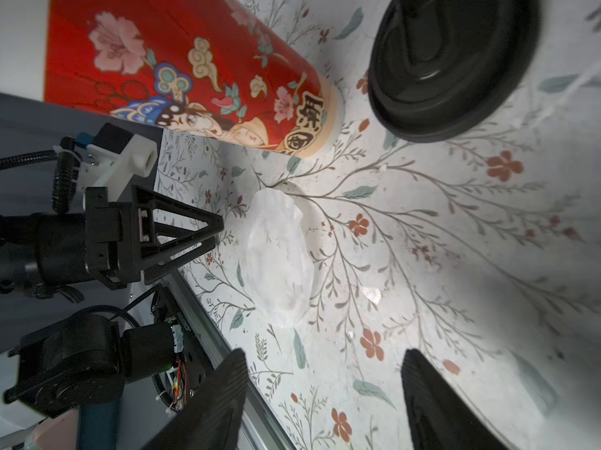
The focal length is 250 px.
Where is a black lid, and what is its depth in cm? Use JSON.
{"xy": [453, 50], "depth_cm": 12.6}
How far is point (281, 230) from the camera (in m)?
0.238
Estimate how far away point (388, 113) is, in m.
0.155
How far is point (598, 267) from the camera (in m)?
0.103
